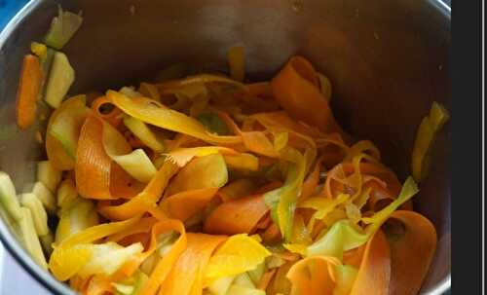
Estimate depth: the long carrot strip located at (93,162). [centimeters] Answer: Somewhere near 62 cm.
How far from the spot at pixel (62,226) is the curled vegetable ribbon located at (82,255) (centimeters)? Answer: Close to 4 cm.
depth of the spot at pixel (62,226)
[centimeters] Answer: About 61 cm from the camera.
